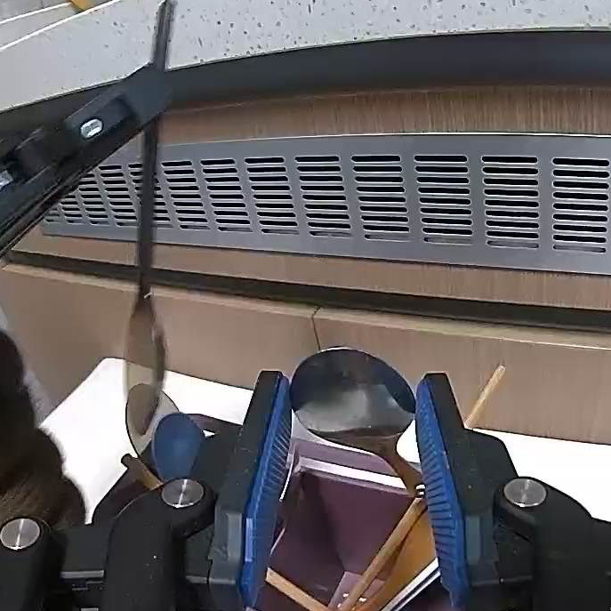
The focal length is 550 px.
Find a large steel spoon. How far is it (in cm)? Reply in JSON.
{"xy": [349, 397], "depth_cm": 13.4}
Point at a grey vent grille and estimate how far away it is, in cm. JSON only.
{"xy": [596, 205], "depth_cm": 26.6}
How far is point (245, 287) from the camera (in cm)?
41.7
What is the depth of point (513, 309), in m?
0.33
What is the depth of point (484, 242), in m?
0.30
